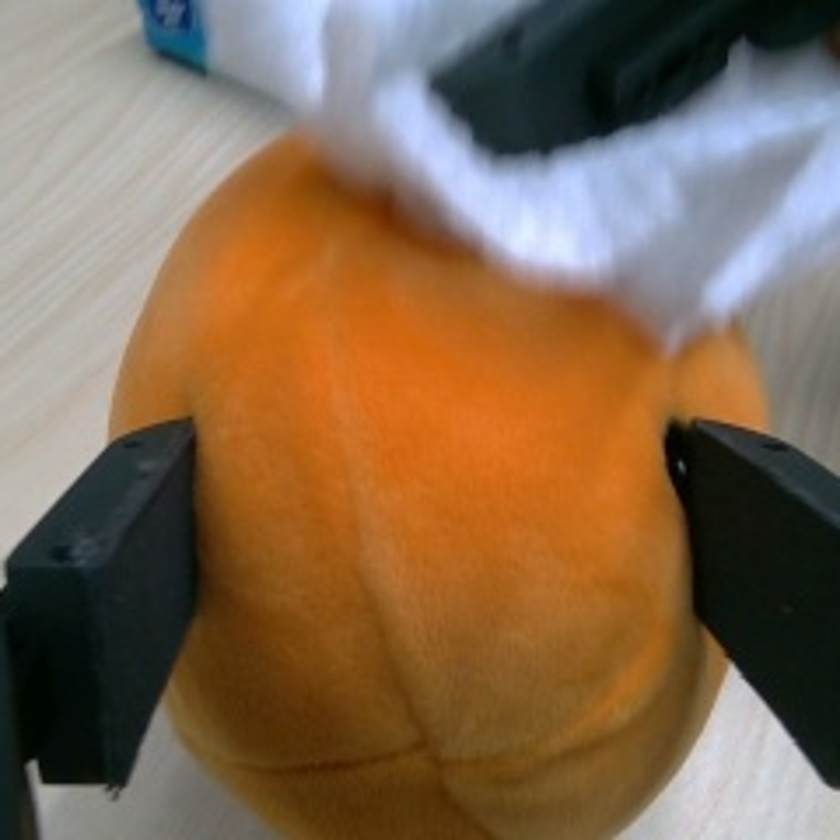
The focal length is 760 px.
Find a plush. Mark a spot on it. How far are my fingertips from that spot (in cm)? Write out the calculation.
Where the fingertips would meet: at (439, 471), depth ≈ 11.4 cm
Plush: at (449, 673), depth ≈ 7.7 cm
Ahead = object depth - fingertip depth = 7.7 - 11.4 = -3.7 cm
Right of the fingertips ≈ -0.2 cm
Down from the fingertips ≈ 1.8 cm
Straight-line distance = sqrt(ahead^2 + right^2 + down^2) = sqrt((-3.7)^2 + (-0.2)^2 + 1.8^2) = 4.1 cm
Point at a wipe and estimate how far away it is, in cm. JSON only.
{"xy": [687, 211], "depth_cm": 9.7}
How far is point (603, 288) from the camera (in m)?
0.091
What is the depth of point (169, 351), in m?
0.093
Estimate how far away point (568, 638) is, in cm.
7.8
